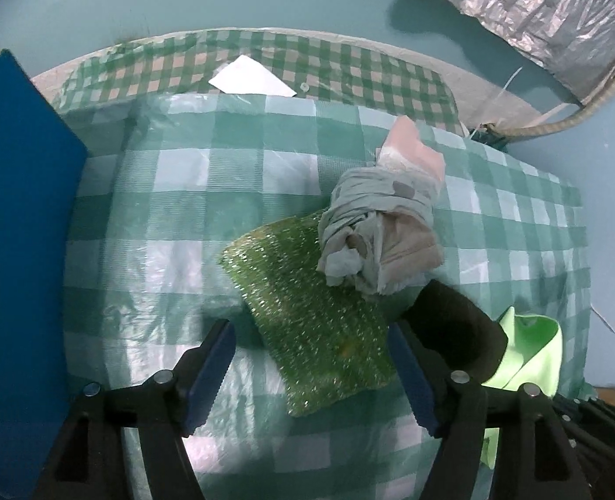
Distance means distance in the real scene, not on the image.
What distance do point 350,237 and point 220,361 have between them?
0.074m

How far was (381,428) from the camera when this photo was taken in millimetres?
145

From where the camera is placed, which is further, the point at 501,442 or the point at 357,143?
the point at 357,143

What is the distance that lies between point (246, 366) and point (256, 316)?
0.032 metres

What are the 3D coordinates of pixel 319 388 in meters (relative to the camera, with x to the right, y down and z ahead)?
(0.006, 0.075, 0.132)

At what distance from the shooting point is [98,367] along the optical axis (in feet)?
0.378

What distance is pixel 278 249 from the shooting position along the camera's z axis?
135mm

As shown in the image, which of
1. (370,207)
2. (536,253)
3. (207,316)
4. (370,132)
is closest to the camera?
(370,207)

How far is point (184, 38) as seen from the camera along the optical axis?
473 millimetres

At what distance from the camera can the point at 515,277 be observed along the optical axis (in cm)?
19.0

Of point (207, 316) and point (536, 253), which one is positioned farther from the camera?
point (536, 253)

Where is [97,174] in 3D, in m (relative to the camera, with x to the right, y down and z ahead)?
(-0.141, -0.051, 0.134)

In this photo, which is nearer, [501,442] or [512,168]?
[501,442]

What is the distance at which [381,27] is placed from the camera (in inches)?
20.37

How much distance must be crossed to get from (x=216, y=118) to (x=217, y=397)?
6.86 inches

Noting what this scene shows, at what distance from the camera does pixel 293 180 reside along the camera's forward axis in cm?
16.1

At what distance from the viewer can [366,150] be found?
0.176 m

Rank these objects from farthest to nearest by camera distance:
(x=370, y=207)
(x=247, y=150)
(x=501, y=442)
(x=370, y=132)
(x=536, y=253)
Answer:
(x=536, y=253), (x=370, y=132), (x=247, y=150), (x=370, y=207), (x=501, y=442)

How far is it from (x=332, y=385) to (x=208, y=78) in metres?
0.673

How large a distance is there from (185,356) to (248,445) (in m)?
0.091

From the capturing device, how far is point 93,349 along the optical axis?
0.117 meters

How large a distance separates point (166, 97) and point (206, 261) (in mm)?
127

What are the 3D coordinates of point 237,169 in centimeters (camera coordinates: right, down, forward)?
(-4.3, -4.9, 15.5)
